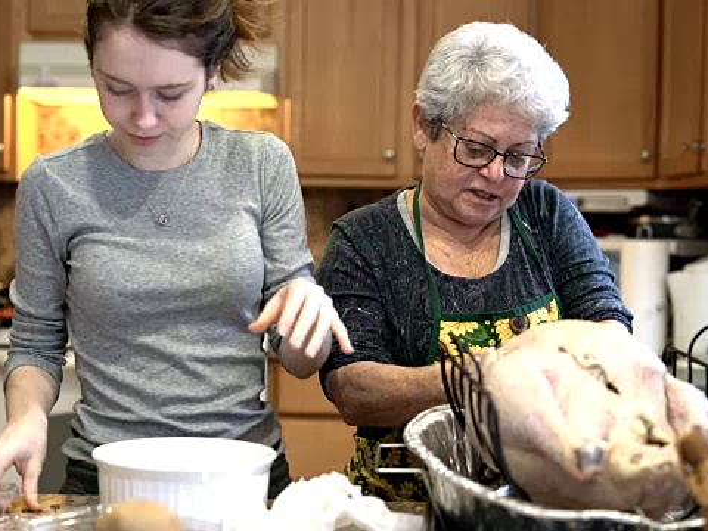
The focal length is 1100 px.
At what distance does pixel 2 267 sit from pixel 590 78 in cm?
198

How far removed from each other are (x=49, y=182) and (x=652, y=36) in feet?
7.93

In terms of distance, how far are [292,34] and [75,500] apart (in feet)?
8.09

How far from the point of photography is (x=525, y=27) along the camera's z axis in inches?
132

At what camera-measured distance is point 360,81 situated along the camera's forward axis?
3.32m

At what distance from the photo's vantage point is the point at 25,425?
1069 millimetres

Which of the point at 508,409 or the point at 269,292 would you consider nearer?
the point at 508,409

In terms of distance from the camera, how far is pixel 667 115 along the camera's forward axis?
10.4 feet

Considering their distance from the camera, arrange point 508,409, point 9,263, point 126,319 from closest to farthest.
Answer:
point 508,409 < point 126,319 < point 9,263

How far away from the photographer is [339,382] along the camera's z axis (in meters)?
1.26

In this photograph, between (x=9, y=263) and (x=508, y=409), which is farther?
(x=9, y=263)

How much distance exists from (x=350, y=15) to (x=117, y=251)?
2.26 meters

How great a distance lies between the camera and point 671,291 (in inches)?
117

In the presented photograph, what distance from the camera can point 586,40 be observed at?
10.7 ft

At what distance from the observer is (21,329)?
4.02 feet

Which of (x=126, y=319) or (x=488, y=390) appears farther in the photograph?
(x=126, y=319)

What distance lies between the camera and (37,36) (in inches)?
131

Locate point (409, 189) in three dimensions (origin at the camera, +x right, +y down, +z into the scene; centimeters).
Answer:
(7, -10, 148)

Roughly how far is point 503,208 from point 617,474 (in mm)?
642

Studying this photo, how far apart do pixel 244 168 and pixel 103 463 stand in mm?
490

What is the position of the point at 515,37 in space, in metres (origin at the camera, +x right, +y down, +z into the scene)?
(0.20, -0.28, 1.34)

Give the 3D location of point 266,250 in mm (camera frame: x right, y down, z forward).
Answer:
(-101, -18, 1258)

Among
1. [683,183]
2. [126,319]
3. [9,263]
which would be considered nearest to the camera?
[126,319]
